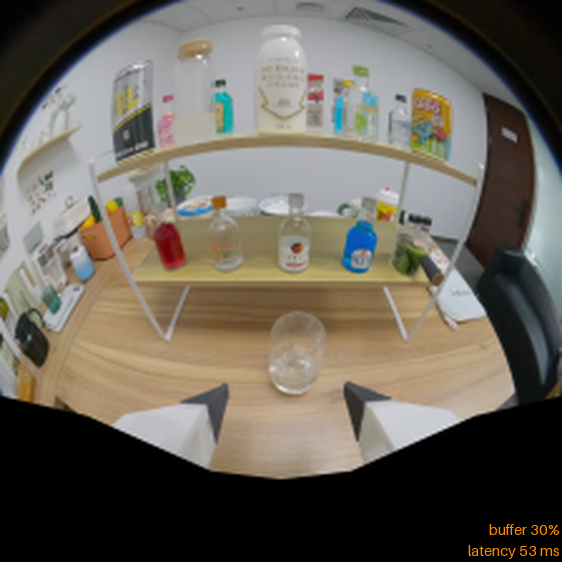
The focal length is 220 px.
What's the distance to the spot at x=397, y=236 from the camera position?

10.8 inches.

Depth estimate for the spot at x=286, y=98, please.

5.8 inches.

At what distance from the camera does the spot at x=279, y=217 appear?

16.5 inches.

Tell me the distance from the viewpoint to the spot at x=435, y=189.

71.1 inches.

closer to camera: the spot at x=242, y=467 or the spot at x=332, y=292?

The spot at x=242, y=467.

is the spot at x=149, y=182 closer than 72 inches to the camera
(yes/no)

Yes.

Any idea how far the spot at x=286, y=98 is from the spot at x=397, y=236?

9.0 inches.

